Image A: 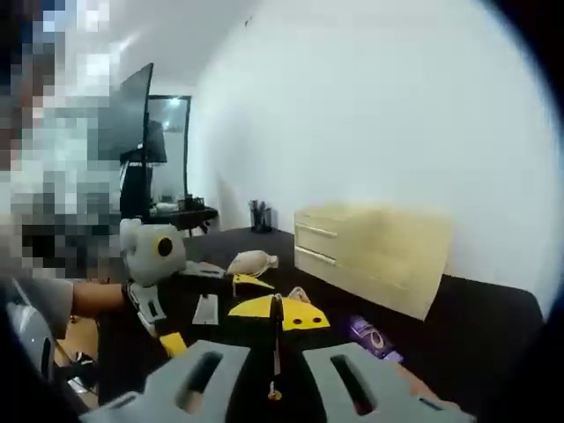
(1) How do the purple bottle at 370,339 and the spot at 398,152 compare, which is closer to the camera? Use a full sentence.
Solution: For the purple bottle at 370,339 versus the spot at 398,152, closer to the camera is the purple bottle at 370,339.
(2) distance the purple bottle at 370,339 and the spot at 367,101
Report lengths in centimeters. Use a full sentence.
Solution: Taking depth into account, the purple bottle at 370,339 and the spot at 367,101 are 58.5 centimeters apart.
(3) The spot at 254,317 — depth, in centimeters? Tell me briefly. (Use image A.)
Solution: The spot at 254,317 sits 7.6 centimeters from the camera.
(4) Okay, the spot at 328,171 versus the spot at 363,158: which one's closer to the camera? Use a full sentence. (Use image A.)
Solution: Comparing the spot at 328,171 and the spot at 363,158, the smaller distance from the camera belongs to the spot at 363,158.
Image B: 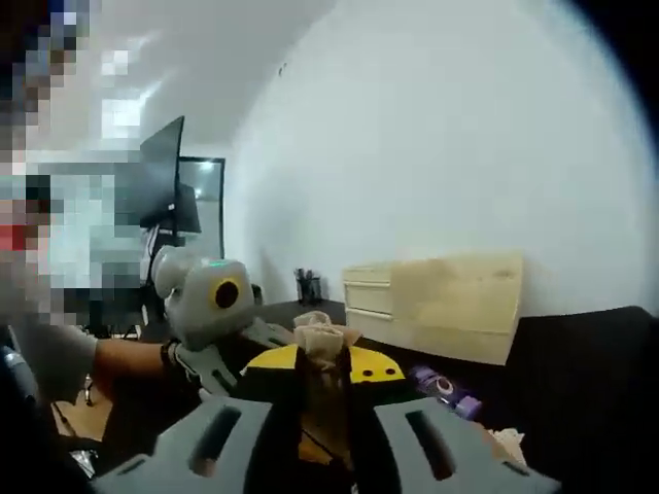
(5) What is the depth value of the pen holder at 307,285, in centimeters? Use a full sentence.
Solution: The pen holder at 307,285 lies at roughly 83.5 centimeters from the camera.
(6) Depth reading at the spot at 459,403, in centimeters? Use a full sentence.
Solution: The camera sees the spot at 459,403 at a depth of 13.3 centimeters.
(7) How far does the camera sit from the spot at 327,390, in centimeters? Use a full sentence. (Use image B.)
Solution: The spot at 327,390 lies at roughly 9.1 centimeters from the camera.
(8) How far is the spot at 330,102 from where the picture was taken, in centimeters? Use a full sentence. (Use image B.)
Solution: The camera sees the spot at 330,102 at a depth of 80.8 centimeters.
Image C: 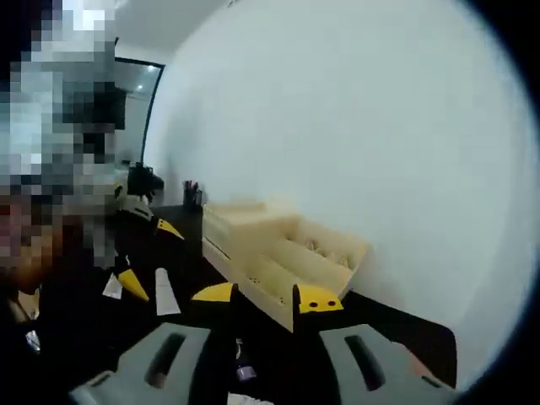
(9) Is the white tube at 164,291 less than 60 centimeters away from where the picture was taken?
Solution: Yes
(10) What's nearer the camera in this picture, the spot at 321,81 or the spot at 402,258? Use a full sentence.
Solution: Between the spot at 321,81 and the spot at 402,258, the one closer to the camera is the spot at 402,258.
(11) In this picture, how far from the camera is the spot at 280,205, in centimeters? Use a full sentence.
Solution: The distance from the camera to the spot at 280,205 is 53.7 centimeters.
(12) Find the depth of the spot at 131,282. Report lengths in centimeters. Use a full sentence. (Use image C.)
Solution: Seen from the camera, the spot at 131,282 lies at a depth of 15.4 centimeters.
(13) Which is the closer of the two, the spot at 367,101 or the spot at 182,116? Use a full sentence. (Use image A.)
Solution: Of the spot at 367,101 and the spot at 182,116, the one in front from the camera's view is the spot at 367,101.
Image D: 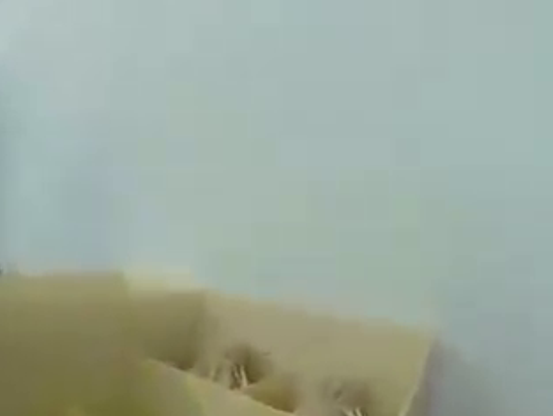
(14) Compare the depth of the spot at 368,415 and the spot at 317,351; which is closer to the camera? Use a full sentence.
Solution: Comparing how far the spot at 368,415 and the spot at 317,351 are from the camera, the nearer is the spot at 368,415.
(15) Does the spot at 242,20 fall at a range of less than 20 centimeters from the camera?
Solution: No
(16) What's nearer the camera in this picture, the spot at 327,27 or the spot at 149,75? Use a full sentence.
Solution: Of the spot at 327,27 and the spot at 149,75, the lower depth value goes to the spot at 327,27.
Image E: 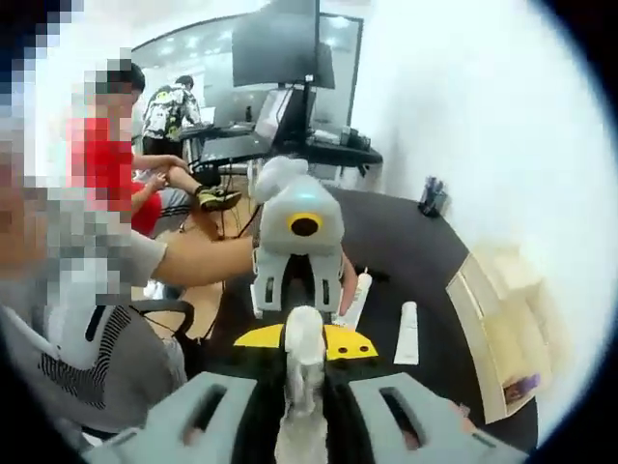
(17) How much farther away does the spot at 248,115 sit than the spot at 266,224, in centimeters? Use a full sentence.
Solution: Depth-wise, the spot at 248,115 exceeds the spot at 266,224 by 191.3 centimeters.
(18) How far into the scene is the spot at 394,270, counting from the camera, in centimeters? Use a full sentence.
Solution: The range from the camera to the spot at 394,270 is 42.6 centimeters.
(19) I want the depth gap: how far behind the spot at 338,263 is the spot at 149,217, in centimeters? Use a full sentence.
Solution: Relative to the spot at 338,263, the spot at 149,217 is further back by 55.2 centimeters.
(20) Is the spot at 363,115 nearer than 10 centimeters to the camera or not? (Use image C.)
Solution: No
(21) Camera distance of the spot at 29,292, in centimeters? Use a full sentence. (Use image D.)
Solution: From the look of it, the spot at 29,292 is 28.3 centimeters from the camera.
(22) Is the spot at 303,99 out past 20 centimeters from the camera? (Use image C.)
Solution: Yes
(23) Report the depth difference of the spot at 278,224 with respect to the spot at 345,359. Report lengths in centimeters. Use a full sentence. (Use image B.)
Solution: The spot at 278,224 is farther from the camera than the spot at 345,359 by 111.4 centimeters.
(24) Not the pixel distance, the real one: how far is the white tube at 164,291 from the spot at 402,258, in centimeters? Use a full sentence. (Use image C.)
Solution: A straight line from the white tube at 164,291 to the spot at 402,258 would be 51.0 centimeters long.
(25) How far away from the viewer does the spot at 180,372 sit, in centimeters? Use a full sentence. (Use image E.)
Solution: The spot at 180,372 has a depth from the camera of 34.5 centimeters.
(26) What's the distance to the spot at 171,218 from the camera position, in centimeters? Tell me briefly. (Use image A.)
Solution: The spot at 171,218 sits 120.7 centimeters from the camera.
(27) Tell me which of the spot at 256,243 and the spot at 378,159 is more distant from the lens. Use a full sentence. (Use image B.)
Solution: For the spot at 256,243 versus the spot at 378,159, the deeper object is the spot at 256,243.
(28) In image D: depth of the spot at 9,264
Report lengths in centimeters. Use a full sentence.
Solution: The photo places the spot at 9,264 at a depth of 63.9 centimeters.
